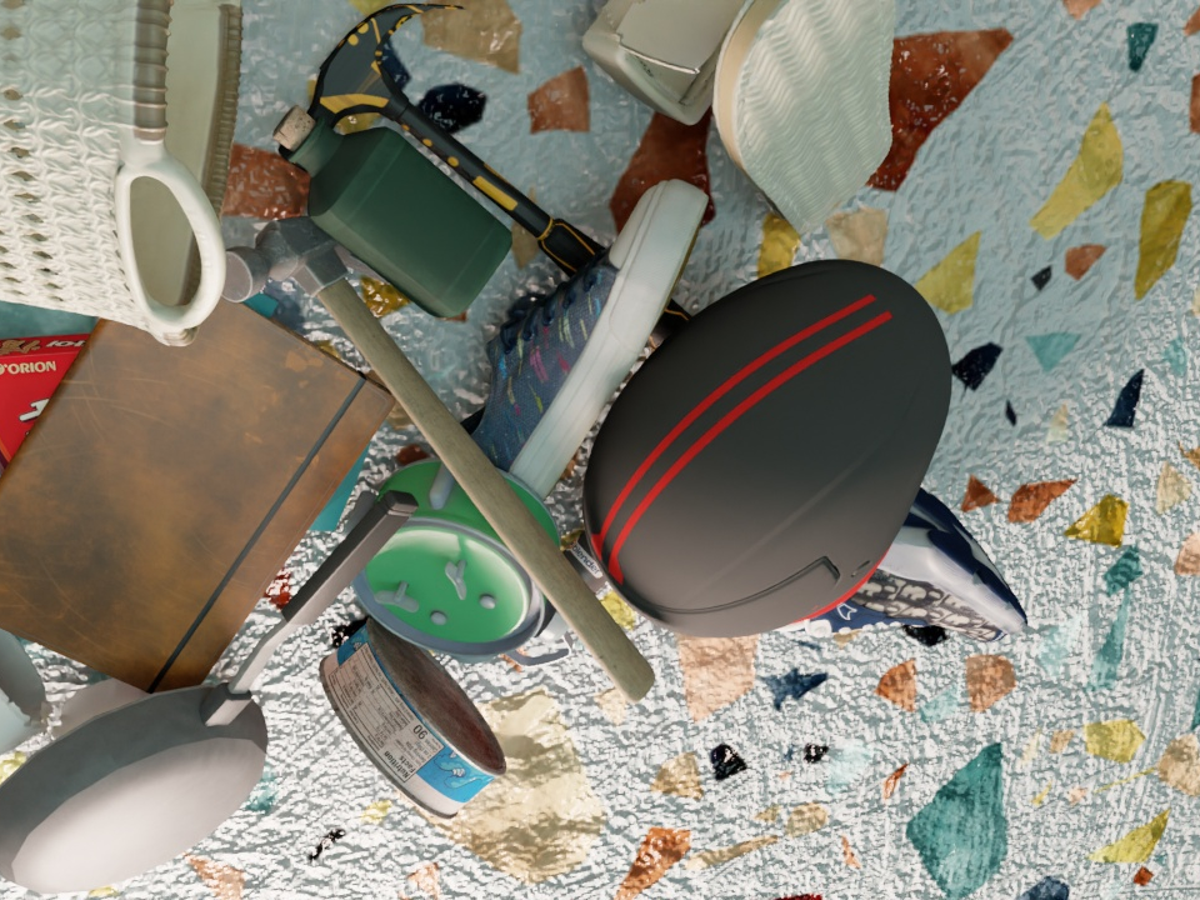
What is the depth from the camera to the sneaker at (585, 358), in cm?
66.8
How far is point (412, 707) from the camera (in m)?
0.706
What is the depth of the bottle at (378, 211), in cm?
61.0
